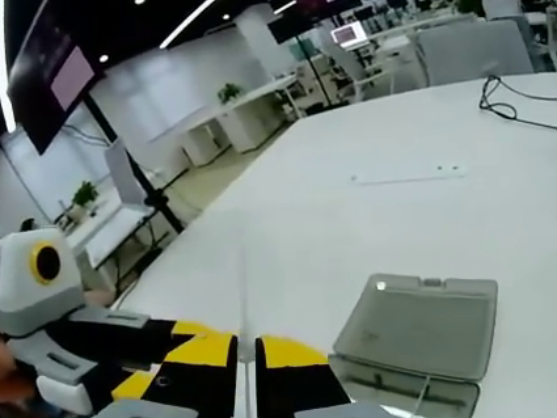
Where along the depth axis is the surface at column 347, row 133, counting from the camera in mm? 844 mm
How far is the surface at column 420, row 9 from me, looking through this camera in mm? 4531 mm
Is the surface at column 361, row 279 nearer to the point the photo was taken from than the surface at column 155, row 101? Write 1 for yes and 0 for no. 1
